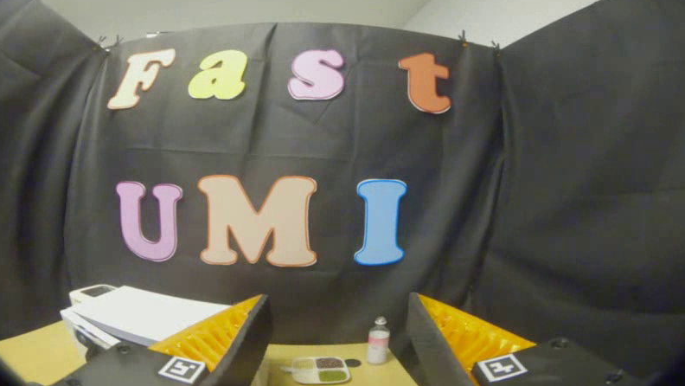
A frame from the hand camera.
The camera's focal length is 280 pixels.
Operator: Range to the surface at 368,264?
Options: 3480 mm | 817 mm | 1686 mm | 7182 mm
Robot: 817 mm
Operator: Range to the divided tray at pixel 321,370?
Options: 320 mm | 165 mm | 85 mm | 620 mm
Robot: 620 mm
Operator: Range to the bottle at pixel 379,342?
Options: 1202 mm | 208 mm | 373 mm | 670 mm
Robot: 670 mm
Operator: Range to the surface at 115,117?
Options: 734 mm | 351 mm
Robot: 734 mm
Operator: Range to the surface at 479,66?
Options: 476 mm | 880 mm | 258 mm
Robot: 880 mm
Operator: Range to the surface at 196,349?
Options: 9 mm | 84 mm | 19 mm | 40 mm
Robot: 84 mm
